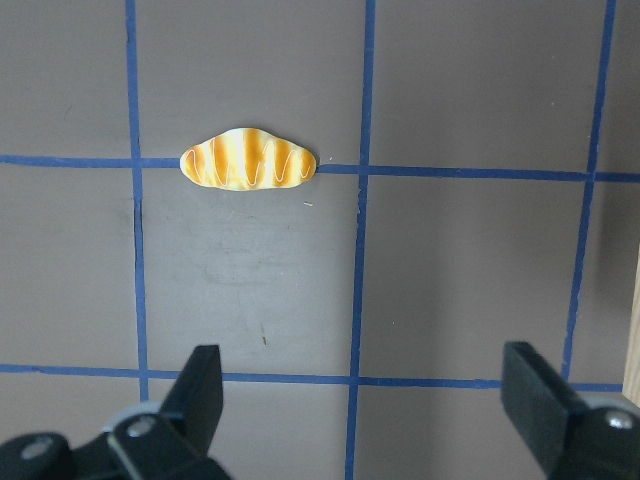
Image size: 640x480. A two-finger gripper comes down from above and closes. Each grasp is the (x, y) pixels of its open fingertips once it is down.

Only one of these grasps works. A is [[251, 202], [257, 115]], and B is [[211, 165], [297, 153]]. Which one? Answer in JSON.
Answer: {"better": "A", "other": "too_narrow"}

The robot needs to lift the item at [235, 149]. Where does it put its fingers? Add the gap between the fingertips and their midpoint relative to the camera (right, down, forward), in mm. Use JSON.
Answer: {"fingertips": [[249, 118], [252, 199]], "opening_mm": 82, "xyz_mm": [-79, -81, 479]}

